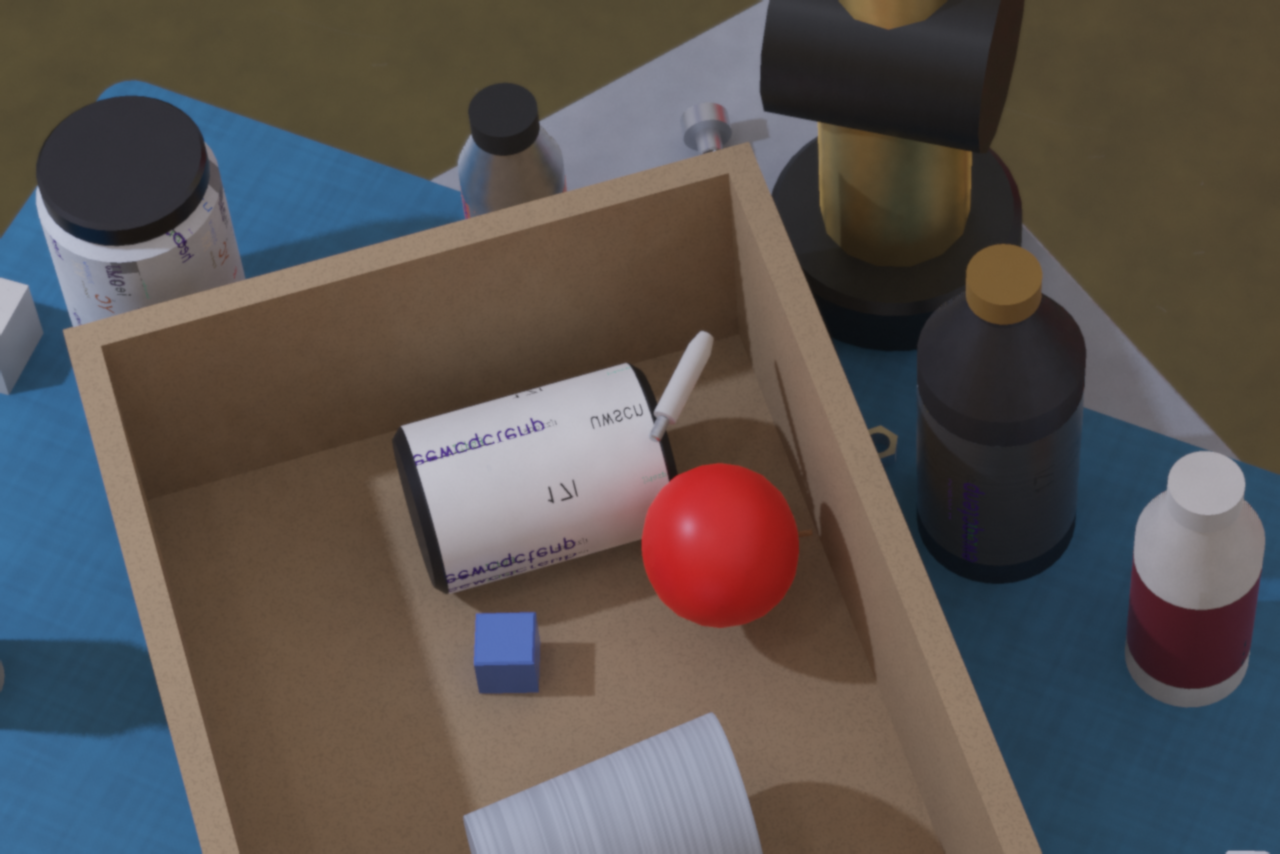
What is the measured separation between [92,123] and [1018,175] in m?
1.261

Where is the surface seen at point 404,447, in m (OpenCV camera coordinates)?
(-0.099, 0.009, 1.601)

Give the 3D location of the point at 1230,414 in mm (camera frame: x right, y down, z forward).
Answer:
(411, -9, 2654)

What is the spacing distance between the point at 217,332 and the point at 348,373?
0.073 m

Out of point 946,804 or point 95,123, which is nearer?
point 946,804

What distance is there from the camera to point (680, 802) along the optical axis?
1494 millimetres

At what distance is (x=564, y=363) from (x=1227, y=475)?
328 millimetres

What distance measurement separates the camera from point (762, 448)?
167.6 cm

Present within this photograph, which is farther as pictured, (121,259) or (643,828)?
(121,259)

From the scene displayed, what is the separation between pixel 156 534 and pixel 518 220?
0.218 m

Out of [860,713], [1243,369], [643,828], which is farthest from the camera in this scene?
[1243,369]

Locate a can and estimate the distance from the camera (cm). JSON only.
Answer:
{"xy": [533, 477], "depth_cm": 159.2}

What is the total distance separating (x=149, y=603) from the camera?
1.510 metres

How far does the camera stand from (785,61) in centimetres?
158.0

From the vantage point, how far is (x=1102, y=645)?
1.613m

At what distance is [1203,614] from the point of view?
5.028 ft

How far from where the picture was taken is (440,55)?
9.448ft

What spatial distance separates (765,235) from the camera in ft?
5.235
